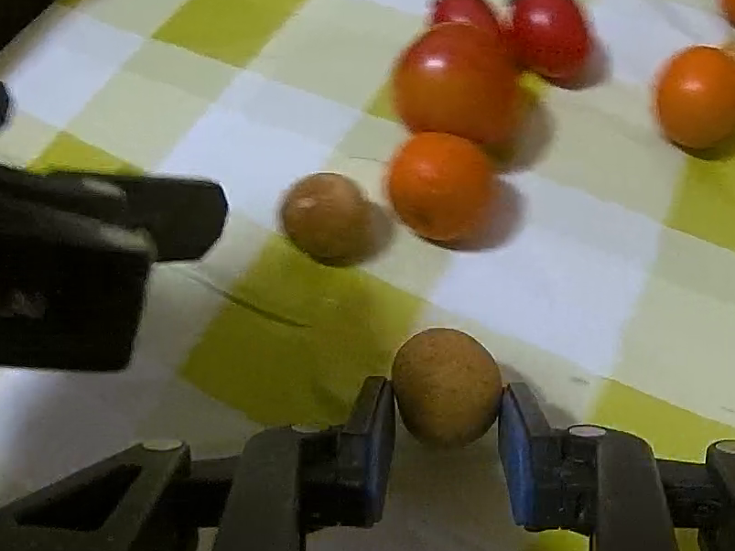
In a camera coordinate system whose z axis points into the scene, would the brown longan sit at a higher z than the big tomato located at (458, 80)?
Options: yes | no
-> no
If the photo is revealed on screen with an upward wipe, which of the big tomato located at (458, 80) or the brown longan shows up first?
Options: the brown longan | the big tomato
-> the brown longan
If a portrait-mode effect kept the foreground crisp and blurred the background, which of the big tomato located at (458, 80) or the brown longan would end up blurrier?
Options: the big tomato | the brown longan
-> the big tomato
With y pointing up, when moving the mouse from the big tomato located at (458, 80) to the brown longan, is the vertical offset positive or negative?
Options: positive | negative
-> negative
